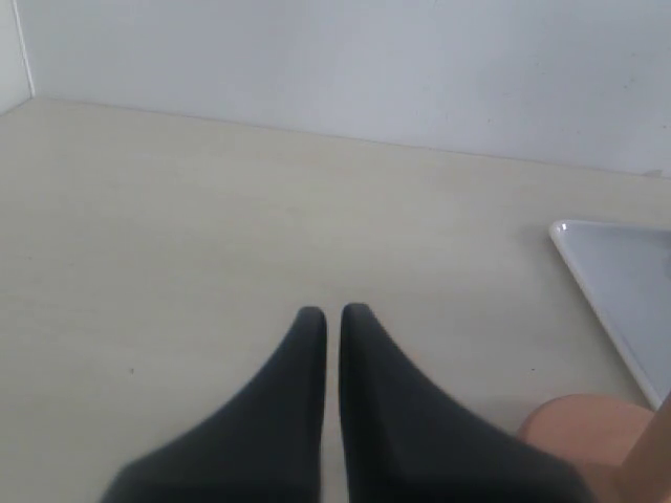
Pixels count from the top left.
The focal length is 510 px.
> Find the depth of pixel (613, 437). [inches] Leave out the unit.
11.4
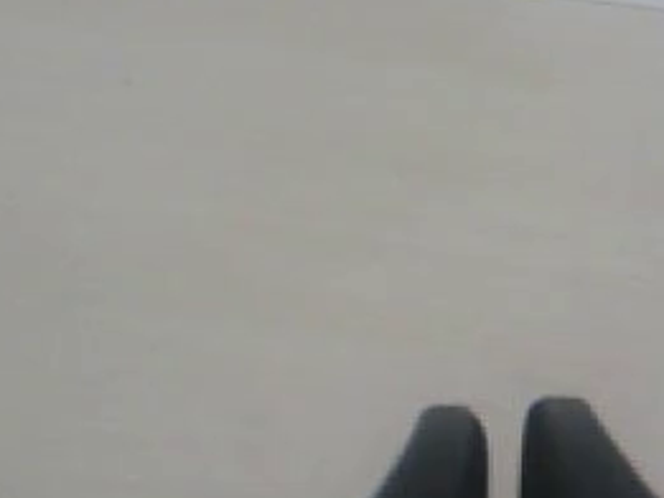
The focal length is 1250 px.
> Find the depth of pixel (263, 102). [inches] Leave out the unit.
22.4
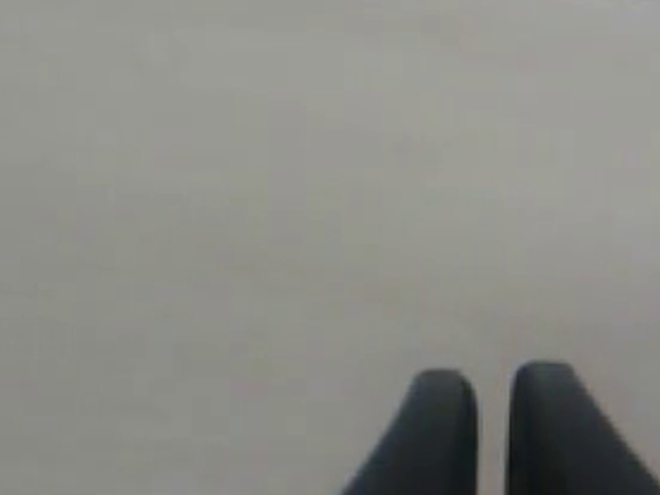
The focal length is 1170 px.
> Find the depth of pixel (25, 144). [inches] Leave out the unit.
20.3
